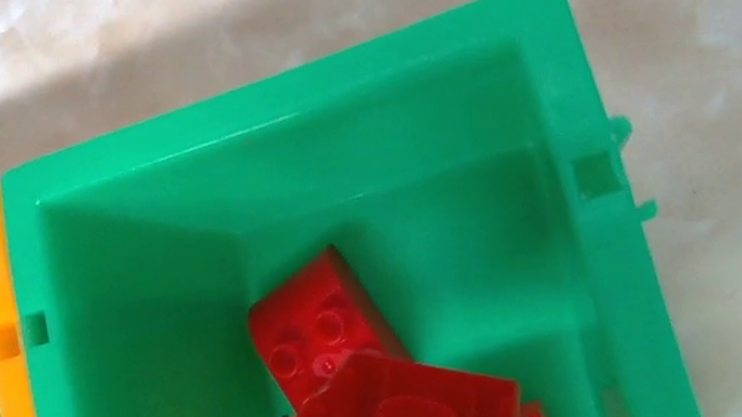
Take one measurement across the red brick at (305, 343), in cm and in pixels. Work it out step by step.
Physical size ~ 3.4 cm
Edges: (270, 367), (369, 301)
Apparent size = sqrt((369 - 270)**2 + (367 - 301)**2) = 119 px
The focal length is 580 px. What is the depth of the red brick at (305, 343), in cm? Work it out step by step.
Depth = focal length * physical size / apparent size = 580 * 3.4 / 119 = 16.6 cm
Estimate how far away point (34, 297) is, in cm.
11.8
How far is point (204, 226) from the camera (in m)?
0.166
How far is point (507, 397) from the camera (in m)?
0.097
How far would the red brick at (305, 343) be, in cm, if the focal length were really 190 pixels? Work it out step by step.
Depth = focal length * physical size / apparent size = 190 * 3.4 / 119 = 5.4 cm
